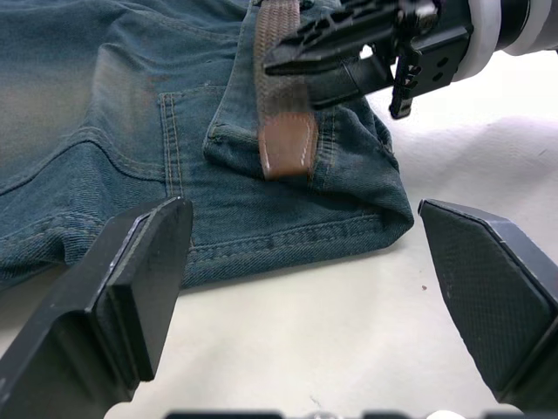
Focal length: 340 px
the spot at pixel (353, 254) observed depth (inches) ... 8
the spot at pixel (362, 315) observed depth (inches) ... 7
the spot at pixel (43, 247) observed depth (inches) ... 6
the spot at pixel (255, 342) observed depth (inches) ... 7
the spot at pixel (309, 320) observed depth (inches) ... 7
